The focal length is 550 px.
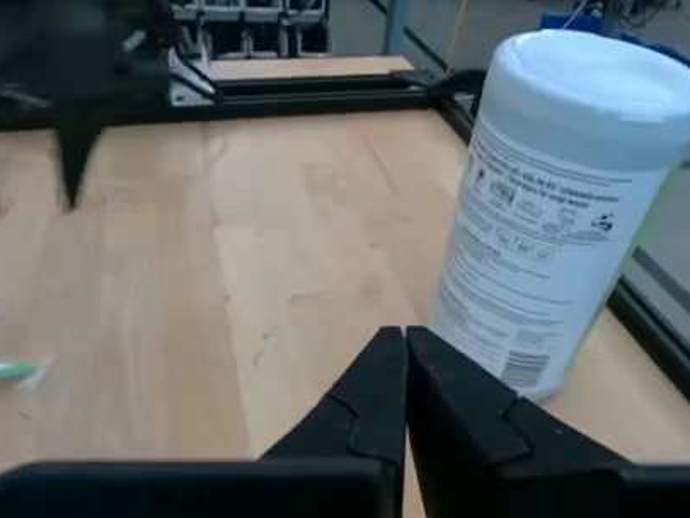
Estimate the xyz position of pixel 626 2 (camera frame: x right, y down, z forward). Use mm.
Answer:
(1375, -1253, 2648)

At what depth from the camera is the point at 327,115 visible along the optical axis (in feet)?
2.239

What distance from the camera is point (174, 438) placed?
0.330 m

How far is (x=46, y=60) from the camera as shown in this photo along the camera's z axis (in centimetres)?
26.1

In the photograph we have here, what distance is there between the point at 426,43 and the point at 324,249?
2.895 m

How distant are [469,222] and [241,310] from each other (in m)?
0.190

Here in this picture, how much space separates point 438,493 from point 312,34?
2308 millimetres

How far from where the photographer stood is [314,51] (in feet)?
7.351

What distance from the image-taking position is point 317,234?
0.495 m

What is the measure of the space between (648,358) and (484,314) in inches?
6.54

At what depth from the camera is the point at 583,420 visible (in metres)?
0.363

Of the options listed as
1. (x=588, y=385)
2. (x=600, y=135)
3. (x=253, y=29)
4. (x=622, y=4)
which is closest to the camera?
(x=600, y=135)

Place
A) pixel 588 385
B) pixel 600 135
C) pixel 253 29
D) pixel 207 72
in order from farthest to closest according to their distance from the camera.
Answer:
1. pixel 253 29
2. pixel 207 72
3. pixel 588 385
4. pixel 600 135

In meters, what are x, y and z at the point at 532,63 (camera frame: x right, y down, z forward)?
(0.091, -0.094, 0.264)

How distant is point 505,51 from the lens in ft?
0.905

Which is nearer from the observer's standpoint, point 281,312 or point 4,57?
point 4,57

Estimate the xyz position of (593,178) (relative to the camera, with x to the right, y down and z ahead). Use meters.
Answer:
(0.116, -0.038, 0.255)

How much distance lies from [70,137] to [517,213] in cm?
27.2

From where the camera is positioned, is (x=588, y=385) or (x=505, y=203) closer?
(x=505, y=203)

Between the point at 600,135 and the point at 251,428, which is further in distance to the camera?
the point at 251,428

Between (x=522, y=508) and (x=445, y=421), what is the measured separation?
0.023 metres

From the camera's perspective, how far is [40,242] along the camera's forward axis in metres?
0.457

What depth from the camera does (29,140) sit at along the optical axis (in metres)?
0.581
